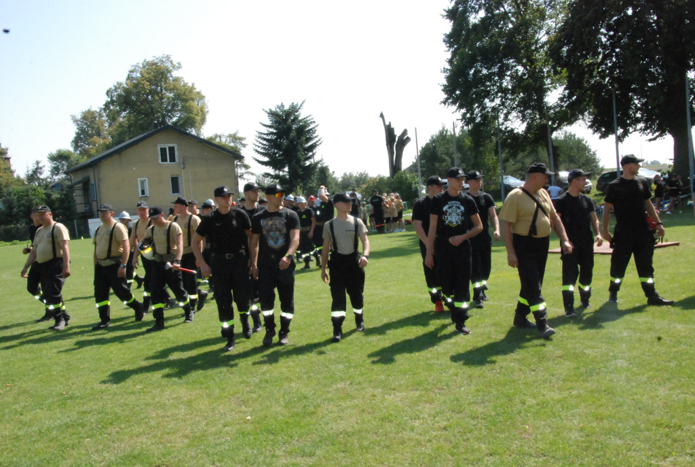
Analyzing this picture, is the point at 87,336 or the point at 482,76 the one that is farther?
the point at 482,76

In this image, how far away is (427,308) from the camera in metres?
9.38

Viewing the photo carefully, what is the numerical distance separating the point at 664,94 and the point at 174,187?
139ft

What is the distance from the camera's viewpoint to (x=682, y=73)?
2805cm

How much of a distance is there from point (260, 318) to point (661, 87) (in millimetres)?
26067

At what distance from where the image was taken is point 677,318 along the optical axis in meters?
7.23

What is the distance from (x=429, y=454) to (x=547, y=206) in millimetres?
3977

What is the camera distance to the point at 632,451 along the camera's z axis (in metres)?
3.95

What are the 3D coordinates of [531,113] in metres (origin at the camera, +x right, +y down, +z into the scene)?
(13.14, -8.52, 41.50)

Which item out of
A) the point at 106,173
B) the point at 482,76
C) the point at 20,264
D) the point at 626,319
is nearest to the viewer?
the point at 626,319

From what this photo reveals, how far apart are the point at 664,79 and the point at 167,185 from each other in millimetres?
42426

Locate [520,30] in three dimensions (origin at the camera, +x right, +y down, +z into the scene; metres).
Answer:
(11.72, -13.67, 39.34)

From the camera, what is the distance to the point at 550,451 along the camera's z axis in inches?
159

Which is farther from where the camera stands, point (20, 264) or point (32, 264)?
point (20, 264)

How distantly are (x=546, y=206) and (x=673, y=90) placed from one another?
26.8m

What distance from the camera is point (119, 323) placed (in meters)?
10.5

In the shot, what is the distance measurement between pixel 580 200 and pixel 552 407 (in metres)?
4.16

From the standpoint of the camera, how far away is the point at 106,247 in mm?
9828

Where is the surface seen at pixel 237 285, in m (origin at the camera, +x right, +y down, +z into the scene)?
(-1.44, 0.69, 7.64)

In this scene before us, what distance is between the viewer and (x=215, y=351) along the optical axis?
7.70m

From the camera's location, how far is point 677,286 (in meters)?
9.21

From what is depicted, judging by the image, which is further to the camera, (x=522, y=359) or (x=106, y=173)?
(x=106, y=173)

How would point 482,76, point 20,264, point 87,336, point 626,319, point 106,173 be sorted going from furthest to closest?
point 106,173
point 482,76
point 20,264
point 87,336
point 626,319
